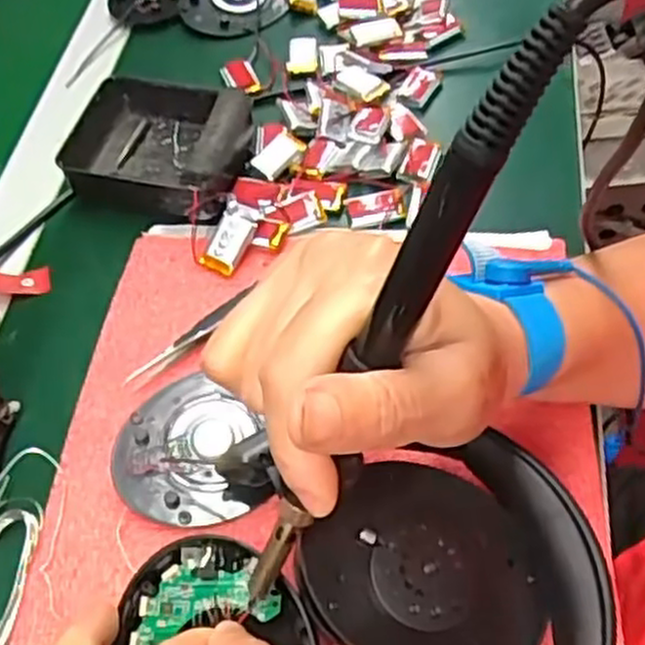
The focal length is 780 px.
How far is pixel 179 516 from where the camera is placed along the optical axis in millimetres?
322

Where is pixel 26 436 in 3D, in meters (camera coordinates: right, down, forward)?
(-0.139, 0.054, 0.364)

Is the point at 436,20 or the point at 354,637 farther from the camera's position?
the point at 436,20

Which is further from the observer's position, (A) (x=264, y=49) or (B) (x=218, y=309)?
(A) (x=264, y=49)

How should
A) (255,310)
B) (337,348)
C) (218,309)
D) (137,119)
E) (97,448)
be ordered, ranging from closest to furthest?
(337,348)
(255,310)
(97,448)
(218,309)
(137,119)

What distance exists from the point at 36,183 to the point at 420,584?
420 millimetres

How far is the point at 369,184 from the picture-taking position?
44.3cm

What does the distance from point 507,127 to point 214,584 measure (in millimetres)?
199

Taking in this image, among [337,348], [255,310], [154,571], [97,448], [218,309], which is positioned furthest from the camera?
[218,309]

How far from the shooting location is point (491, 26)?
54.4cm

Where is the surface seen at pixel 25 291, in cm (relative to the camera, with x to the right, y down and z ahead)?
(-15.8, -1.5, 41.8)

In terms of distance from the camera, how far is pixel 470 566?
27.3 centimetres

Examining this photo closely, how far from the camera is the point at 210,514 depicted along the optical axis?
0.322 metres

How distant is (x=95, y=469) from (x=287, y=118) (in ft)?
0.817

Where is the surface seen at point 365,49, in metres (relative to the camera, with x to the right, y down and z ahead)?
(0.027, -0.170, 0.504)

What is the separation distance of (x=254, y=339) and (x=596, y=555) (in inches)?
5.53

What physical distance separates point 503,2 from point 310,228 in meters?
0.262

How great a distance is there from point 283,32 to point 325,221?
192 millimetres

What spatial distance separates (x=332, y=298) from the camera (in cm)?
21.4

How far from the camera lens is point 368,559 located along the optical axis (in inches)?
10.55

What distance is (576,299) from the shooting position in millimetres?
295

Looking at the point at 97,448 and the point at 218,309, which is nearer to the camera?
the point at 97,448

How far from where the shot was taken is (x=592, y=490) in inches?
12.54
